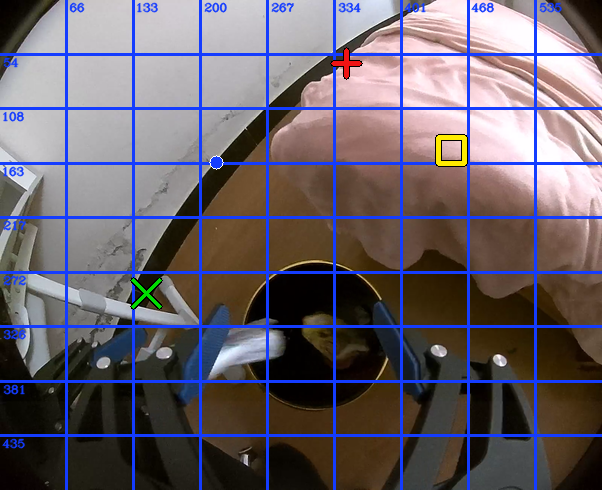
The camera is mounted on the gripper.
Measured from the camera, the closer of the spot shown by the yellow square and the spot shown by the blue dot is the spot shown by the yellow square.
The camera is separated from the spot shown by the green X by 33 inches.
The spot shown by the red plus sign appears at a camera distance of 12 inches.
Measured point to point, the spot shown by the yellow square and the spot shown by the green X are 44 inches apart.
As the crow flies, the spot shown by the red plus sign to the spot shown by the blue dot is 27 inches.
